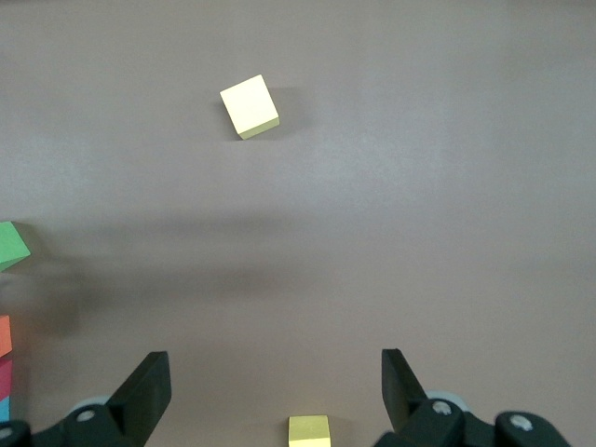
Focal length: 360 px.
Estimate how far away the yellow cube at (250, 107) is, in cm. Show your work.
Actual size: about 6.0 cm
Endpoints: (230, 116), (271, 99)
Size in the image = sqrt((271 - 230)^2 + (116 - 99)^2) = 44 px
Depth = focal length * actual size / size in the image = 360 * 6.0 / 44 = 49.1 cm
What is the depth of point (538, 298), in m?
0.57
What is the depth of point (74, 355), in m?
0.58
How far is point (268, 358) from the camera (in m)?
0.58
